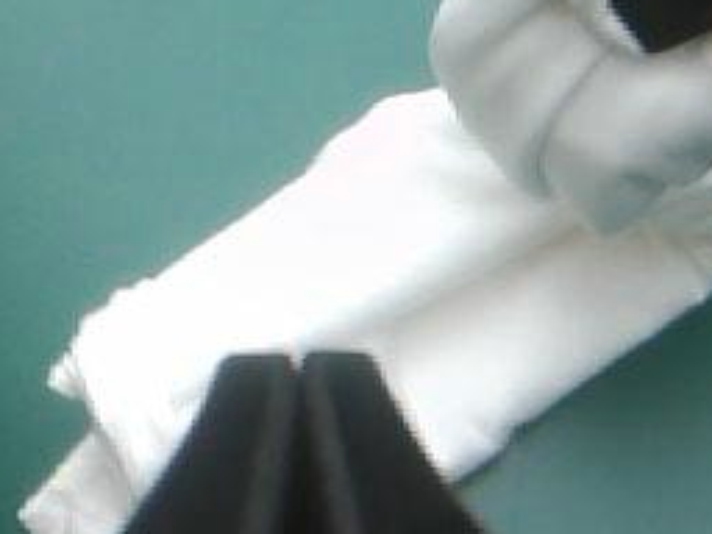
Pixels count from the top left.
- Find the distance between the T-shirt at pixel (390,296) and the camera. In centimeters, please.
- I'd estimate 48.7 cm.
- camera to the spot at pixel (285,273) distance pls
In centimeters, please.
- Roughly 49.3 cm from the viewpoint.
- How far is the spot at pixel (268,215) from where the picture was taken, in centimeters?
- I'd say 50.4 cm.
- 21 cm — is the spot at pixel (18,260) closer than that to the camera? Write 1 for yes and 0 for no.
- 0
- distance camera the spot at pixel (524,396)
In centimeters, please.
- Somewhere near 47.3 cm.
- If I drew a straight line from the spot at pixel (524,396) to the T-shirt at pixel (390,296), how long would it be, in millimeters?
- That's roughly 56 mm.
